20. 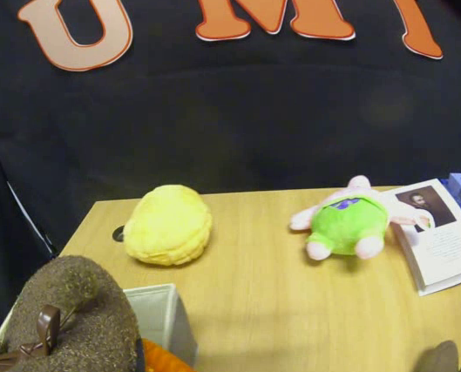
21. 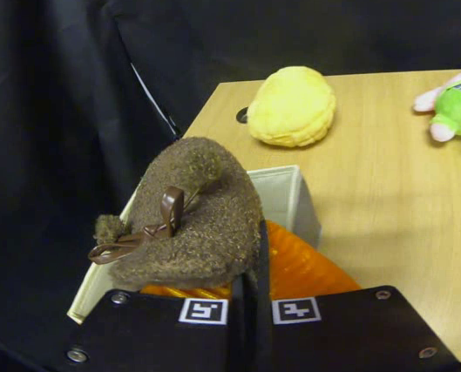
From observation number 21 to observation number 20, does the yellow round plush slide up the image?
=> No
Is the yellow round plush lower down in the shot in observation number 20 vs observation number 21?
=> Yes
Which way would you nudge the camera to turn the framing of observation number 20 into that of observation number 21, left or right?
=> Left
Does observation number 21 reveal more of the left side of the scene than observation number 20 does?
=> Yes
